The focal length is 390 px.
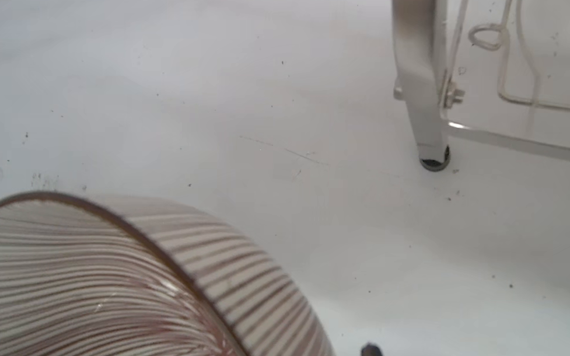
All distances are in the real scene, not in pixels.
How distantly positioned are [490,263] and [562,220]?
3.9 cm

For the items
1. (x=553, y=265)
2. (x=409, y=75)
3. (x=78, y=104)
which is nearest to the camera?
(x=409, y=75)

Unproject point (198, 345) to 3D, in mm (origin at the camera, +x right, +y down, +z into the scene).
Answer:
(-27, 51, 138)

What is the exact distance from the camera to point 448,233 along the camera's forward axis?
0.631ft

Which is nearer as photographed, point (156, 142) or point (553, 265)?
point (553, 265)

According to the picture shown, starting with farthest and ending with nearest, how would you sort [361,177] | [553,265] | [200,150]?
[200,150] → [361,177] → [553,265]

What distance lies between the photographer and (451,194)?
0.637 feet

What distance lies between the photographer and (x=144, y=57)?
0.952 ft

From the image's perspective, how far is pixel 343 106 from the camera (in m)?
0.225

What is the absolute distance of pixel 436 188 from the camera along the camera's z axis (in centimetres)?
19.8

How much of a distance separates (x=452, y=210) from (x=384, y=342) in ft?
0.232

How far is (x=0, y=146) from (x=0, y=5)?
125 millimetres

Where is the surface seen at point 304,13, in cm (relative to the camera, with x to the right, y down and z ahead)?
(1.3, -10.0, 24.6)

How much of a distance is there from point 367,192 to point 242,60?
11.7 cm

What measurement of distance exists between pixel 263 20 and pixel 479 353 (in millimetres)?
218

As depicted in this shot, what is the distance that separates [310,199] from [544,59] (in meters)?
0.144

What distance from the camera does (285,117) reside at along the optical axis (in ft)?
0.783

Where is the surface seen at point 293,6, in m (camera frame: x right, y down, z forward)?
(0.006, -0.106, 0.250)

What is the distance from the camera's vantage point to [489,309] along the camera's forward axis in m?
0.180

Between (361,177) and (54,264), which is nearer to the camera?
(54,264)

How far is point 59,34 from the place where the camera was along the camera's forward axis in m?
0.328

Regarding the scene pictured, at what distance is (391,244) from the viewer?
20.3 centimetres

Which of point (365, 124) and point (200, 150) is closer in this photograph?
point (365, 124)
